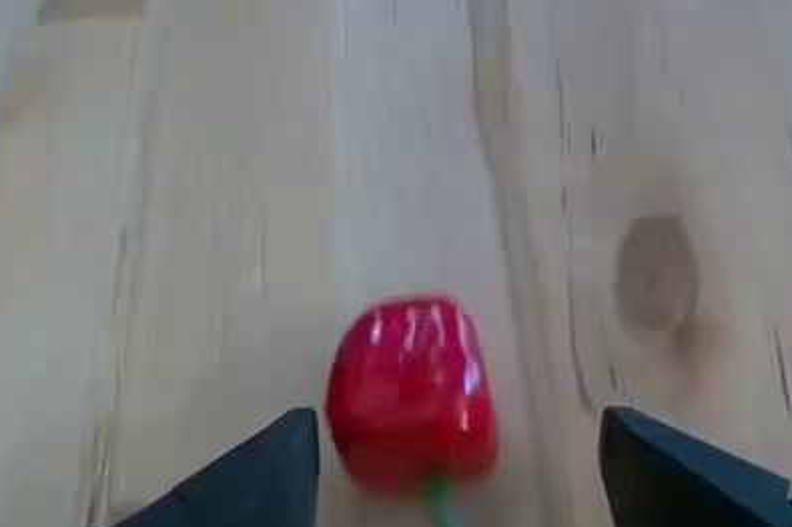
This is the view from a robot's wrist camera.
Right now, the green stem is 1.3 cm from the gripper tips.
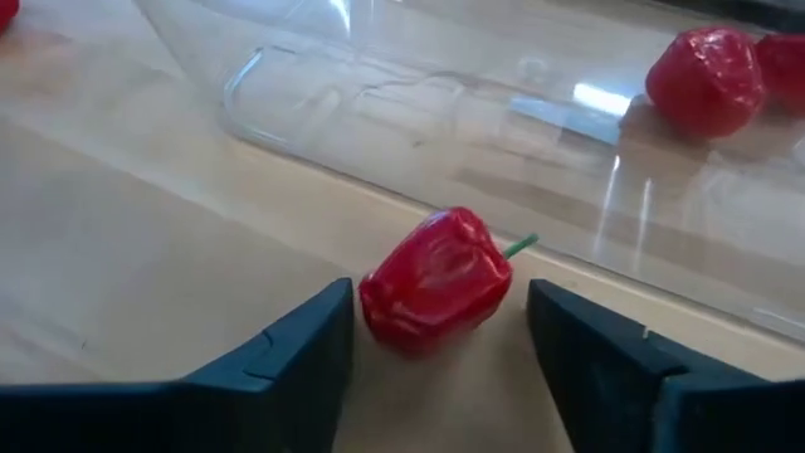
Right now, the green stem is 3.5 cm from the gripper tips.
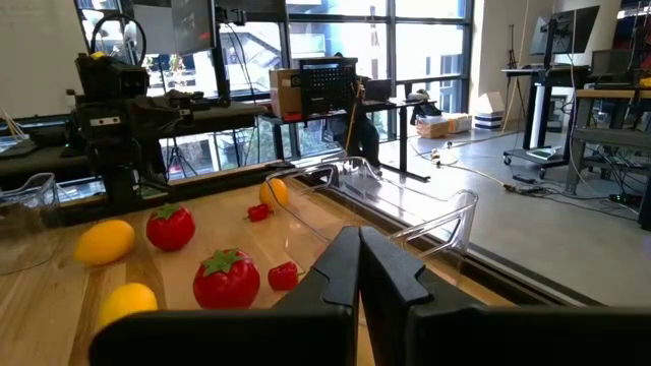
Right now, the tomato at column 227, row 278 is 26.3 cm from the gripper tips.
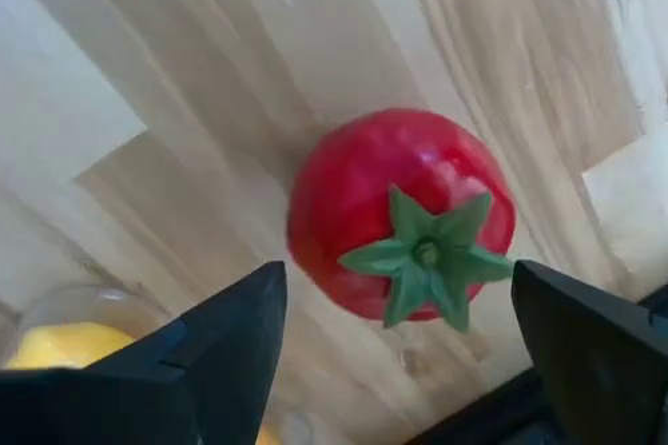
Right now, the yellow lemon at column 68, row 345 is 13.1 cm from the gripper tips.
